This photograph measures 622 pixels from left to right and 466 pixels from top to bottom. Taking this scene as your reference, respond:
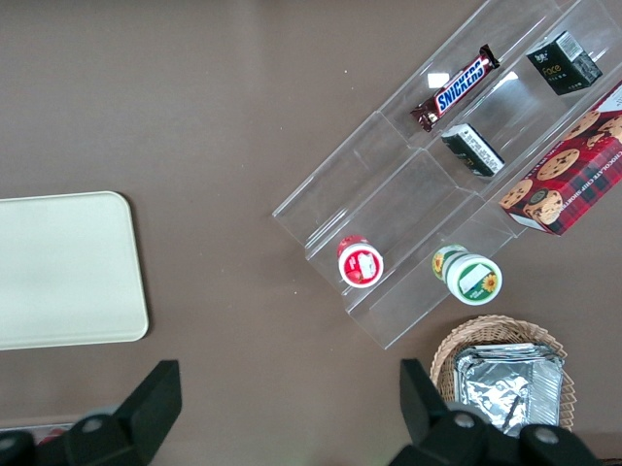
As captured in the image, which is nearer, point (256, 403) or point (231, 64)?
point (231, 64)

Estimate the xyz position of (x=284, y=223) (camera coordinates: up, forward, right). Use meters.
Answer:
(0.010, 0.622, -0.052)

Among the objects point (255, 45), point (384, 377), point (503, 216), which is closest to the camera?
point (503, 216)

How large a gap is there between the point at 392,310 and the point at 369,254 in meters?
0.214

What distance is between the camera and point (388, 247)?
62.1 cm

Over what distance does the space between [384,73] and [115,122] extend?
42.0 centimetres

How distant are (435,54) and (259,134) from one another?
11.31 inches

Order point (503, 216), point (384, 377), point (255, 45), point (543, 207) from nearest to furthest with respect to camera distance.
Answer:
1. point (543, 207)
2. point (503, 216)
3. point (255, 45)
4. point (384, 377)

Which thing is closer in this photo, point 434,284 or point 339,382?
point 434,284

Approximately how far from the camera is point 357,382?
0.664 meters

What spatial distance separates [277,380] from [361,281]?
33.5 centimetres

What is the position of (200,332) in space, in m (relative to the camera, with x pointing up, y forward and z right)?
(-0.175, 0.658, -0.198)

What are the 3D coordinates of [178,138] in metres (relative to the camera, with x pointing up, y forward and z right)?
(0.143, 0.603, -0.216)

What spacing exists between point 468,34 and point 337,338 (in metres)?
0.511

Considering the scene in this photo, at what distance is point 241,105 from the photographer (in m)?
0.590

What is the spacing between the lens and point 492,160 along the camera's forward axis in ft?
1.519

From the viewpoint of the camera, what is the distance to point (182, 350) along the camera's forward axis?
664 mm

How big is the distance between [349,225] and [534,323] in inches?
13.34

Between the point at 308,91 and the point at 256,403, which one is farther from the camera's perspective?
the point at 256,403

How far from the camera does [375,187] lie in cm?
60.9

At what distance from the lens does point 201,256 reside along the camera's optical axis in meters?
0.635

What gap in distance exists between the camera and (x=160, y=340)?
2.176 feet

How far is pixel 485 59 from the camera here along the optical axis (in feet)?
1.583
